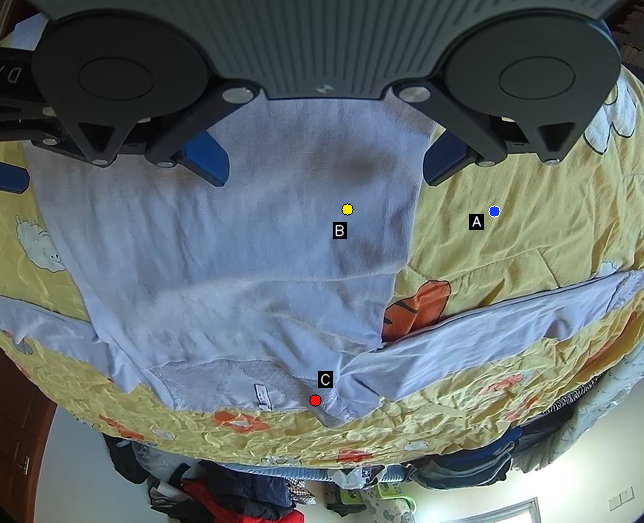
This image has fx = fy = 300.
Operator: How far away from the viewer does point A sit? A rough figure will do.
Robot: approx. 192 mm
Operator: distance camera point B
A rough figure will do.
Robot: approx. 187 mm
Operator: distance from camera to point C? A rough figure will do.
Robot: approx. 321 mm
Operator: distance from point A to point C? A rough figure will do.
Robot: approx. 273 mm
